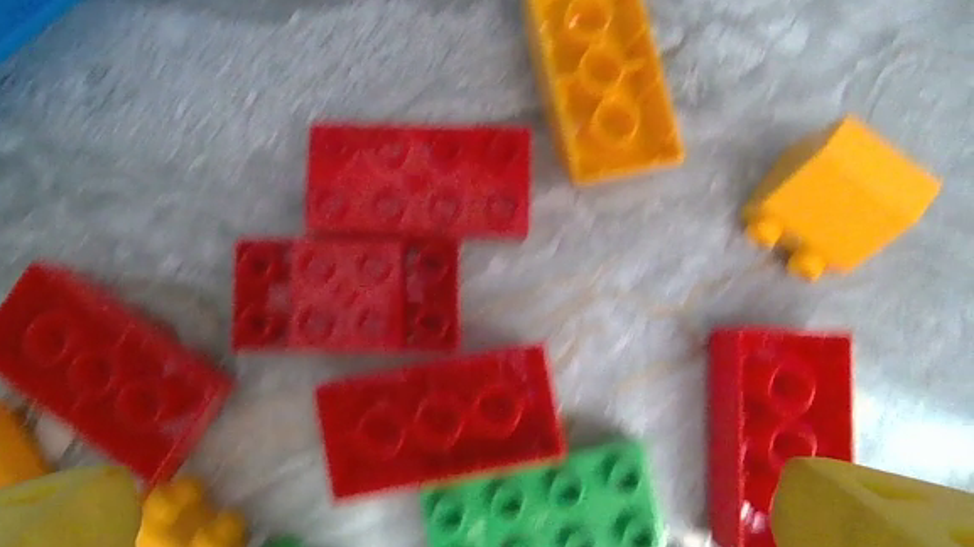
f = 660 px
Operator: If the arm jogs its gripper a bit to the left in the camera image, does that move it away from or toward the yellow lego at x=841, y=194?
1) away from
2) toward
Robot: 1)
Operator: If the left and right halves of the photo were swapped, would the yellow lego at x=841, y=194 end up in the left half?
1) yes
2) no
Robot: 1)
